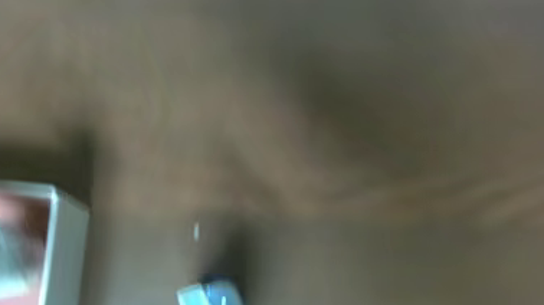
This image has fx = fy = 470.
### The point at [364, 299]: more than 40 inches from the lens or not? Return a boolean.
false

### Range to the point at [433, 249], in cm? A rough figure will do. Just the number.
42

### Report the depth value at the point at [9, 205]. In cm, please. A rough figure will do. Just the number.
38

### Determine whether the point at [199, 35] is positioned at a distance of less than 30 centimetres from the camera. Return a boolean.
false

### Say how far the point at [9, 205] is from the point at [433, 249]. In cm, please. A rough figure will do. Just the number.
37

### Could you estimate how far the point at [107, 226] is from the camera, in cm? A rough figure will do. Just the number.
39

